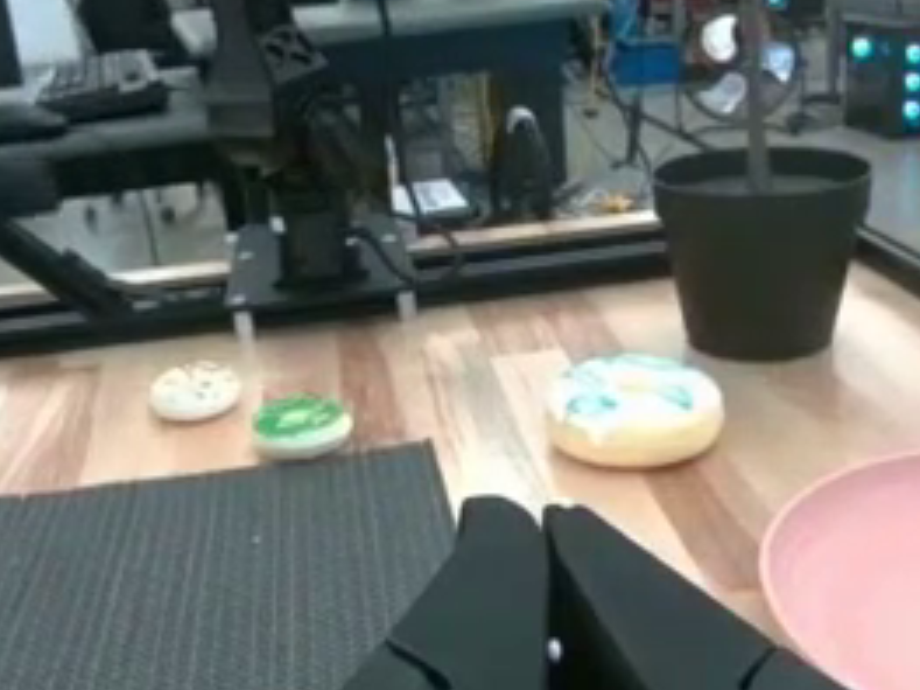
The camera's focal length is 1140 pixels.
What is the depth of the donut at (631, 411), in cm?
51.5
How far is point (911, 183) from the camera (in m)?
3.596
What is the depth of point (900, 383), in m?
0.578
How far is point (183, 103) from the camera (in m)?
1.170
